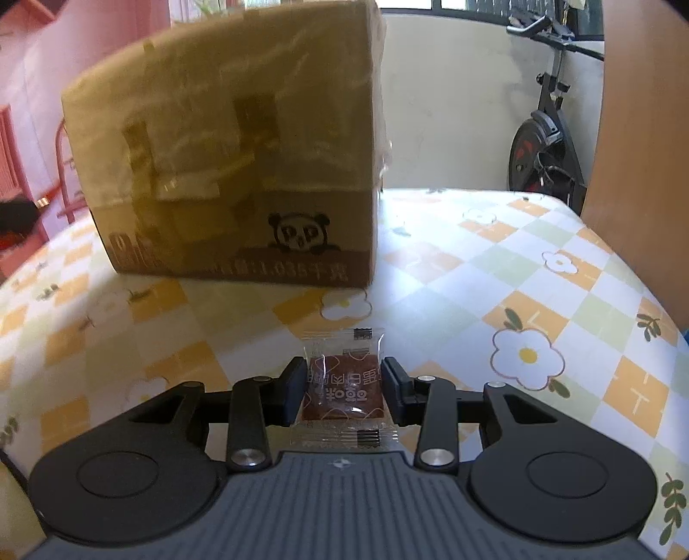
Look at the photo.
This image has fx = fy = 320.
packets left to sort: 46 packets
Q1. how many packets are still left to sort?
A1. there are 46 packets left to sort.

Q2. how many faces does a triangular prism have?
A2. five faces

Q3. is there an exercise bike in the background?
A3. yes, there's an exercise bike in the background.

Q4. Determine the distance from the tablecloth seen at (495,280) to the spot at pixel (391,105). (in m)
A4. 1.41

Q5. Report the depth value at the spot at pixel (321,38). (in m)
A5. 0.15

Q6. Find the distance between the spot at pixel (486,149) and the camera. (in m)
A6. 1.39

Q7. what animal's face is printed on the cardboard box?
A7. a panda

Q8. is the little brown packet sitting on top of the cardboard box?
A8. no, it's down in front of the box, by the gripper.

